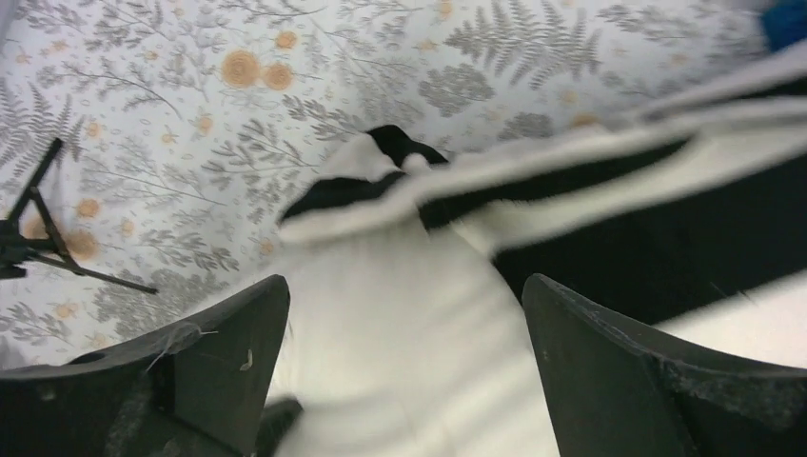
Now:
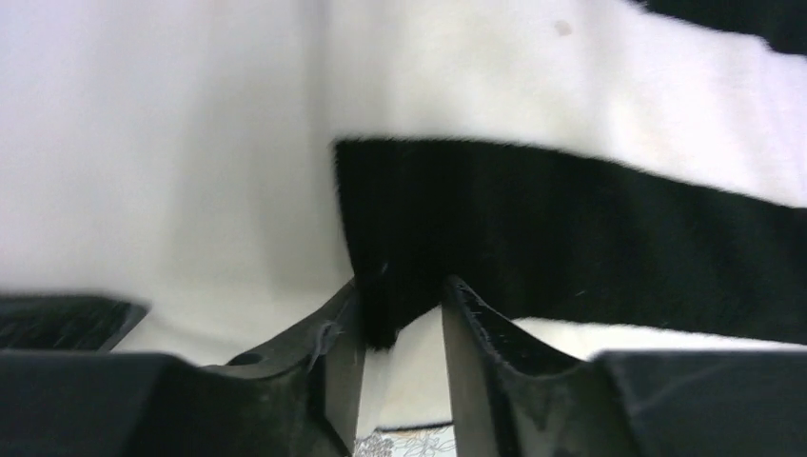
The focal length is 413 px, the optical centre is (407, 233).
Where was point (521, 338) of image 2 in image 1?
on the gripper
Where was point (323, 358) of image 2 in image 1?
on the gripper
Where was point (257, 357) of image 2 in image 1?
on the gripper
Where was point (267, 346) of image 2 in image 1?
on the gripper
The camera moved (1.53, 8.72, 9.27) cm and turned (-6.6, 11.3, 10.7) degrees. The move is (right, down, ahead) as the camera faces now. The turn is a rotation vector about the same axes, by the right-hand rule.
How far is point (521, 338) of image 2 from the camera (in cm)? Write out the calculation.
Same point in image 1: it moves with the camera, so can't triangulate
Estimated depth ≈ 8.8 cm
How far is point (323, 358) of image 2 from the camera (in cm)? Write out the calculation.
Same point in image 1: it moves with the camera, so can't triangulate
Estimated depth ≈ 7.8 cm
